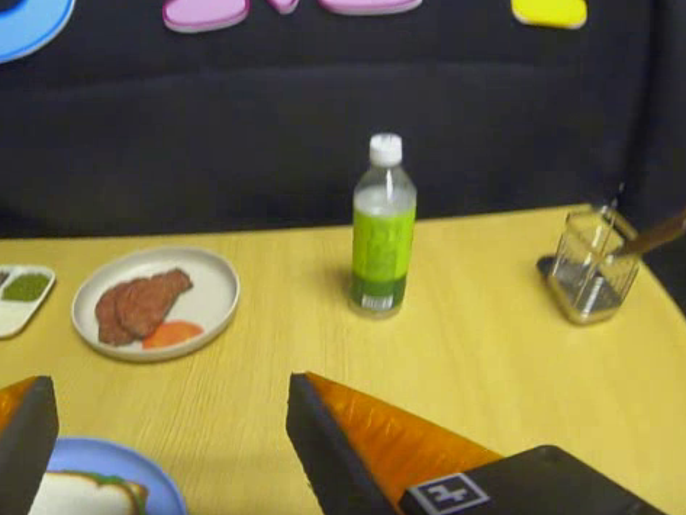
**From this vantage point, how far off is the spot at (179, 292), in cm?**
The depth is 53.7cm.

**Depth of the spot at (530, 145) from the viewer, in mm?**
The spot at (530, 145) sits about 695mm away.

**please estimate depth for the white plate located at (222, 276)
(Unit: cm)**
Roughly 56.8cm.

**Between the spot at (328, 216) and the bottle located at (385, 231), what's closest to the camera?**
The bottle located at (385, 231) is in front.

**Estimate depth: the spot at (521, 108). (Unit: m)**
I'd say 0.653m.

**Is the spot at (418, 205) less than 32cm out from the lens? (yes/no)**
No

